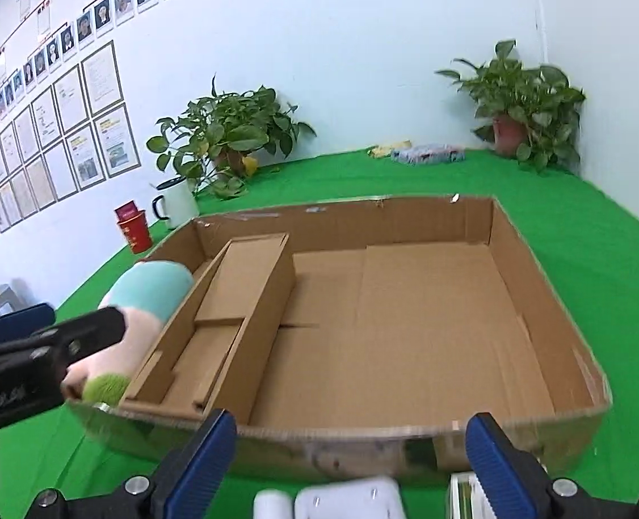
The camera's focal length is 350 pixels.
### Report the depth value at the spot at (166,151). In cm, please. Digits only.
100.7

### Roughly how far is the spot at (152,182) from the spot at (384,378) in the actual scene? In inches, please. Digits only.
56.8

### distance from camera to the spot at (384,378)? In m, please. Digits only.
0.272

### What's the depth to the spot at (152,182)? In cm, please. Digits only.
139.3

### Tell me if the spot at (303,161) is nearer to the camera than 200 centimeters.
yes

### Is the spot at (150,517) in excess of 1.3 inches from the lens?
yes

